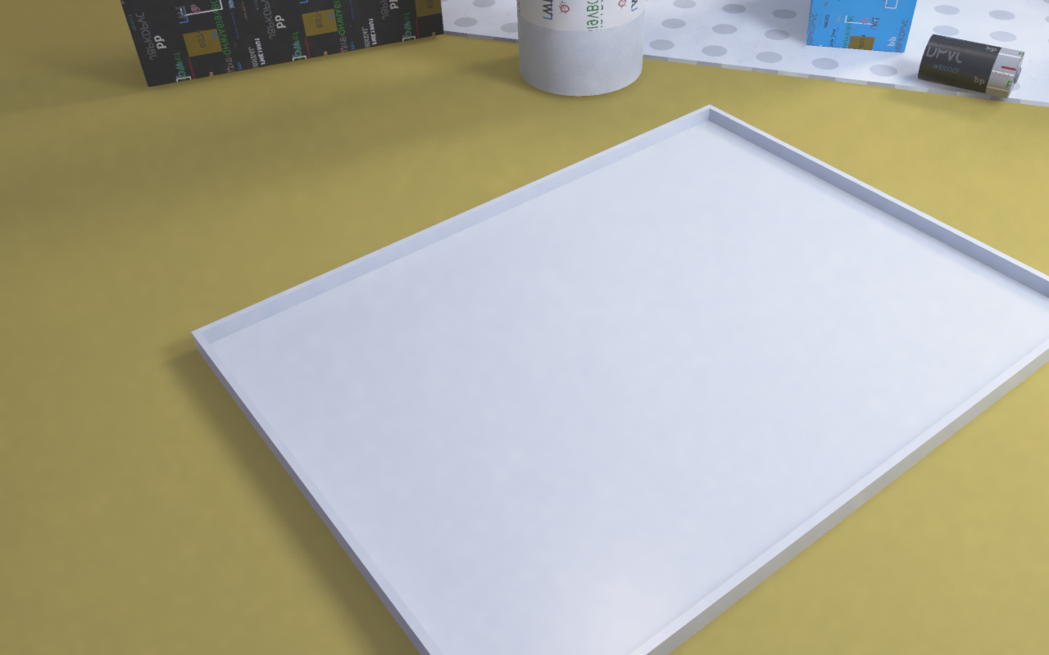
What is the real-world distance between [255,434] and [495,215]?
0.545 feet

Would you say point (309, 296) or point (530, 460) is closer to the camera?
point (530, 460)

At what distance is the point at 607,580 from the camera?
0.307m

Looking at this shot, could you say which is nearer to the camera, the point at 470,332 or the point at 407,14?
the point at 470,332

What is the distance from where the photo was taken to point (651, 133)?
1.662 feet

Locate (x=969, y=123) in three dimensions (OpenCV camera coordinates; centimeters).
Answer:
(24.7, -11.3, 52.3)

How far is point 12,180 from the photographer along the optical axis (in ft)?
1.683

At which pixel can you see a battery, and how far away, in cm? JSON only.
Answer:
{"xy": [970, 65], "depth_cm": 52.9}

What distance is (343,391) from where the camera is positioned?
37.7 cm

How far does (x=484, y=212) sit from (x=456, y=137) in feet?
0.291

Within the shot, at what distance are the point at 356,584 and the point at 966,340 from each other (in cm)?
26.1

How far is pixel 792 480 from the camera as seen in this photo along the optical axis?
13.19 inches

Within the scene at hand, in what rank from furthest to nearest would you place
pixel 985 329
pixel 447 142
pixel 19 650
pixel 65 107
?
pixel 65 107, pixel 447 142, pixel 985 329, pixel 19 650

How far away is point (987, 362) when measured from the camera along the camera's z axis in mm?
376

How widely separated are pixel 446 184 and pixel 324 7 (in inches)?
7.06

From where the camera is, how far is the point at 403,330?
15.88 inches

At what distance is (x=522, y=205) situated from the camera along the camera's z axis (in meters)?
0.472

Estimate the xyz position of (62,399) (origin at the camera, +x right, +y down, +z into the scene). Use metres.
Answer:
(-0.188, 0.029, 0.383)
